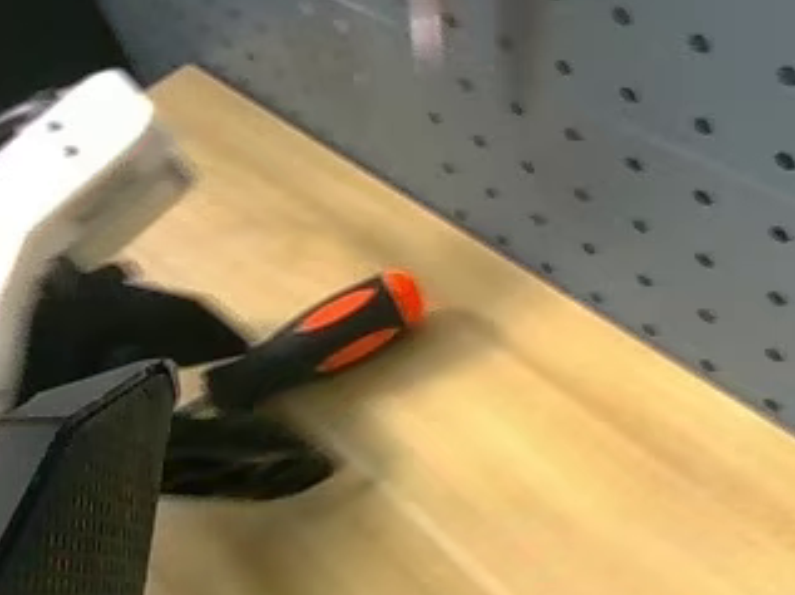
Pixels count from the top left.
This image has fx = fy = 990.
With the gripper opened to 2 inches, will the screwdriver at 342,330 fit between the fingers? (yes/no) yes
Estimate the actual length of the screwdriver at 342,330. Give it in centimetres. around 8.5 centimetres
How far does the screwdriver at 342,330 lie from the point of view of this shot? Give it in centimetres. around 35.9 centimetres
